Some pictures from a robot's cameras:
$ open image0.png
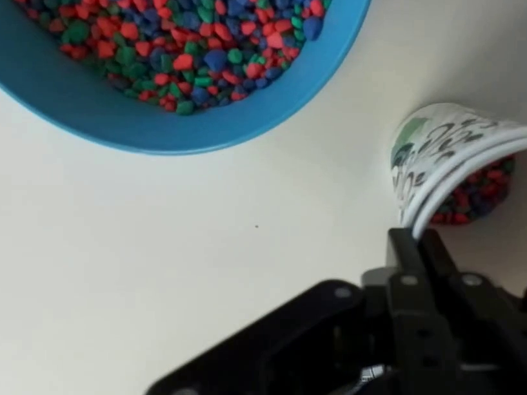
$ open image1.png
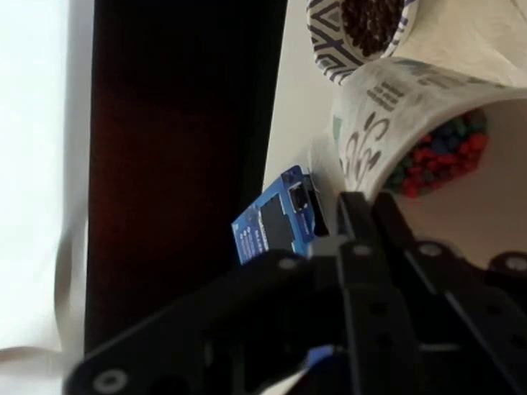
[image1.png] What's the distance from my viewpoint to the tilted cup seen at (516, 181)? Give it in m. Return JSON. {"answer_m": 0.22}
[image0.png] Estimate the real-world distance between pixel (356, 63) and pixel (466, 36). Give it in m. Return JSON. {"answer_m": 0.06}
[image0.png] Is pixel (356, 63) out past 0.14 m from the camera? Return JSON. {"answer": true}
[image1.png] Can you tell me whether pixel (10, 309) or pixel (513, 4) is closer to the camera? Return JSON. {"answer": "pixel (513, 4)"}
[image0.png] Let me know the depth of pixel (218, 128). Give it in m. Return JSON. {"answer_m": 0.22}
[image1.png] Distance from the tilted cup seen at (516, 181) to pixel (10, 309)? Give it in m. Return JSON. {"answer_m": 1.42}
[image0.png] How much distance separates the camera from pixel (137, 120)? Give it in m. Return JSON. {"answer_m": 0.23}
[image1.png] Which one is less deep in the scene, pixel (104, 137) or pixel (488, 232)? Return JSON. {"answer": "pixel (488, 232)"}
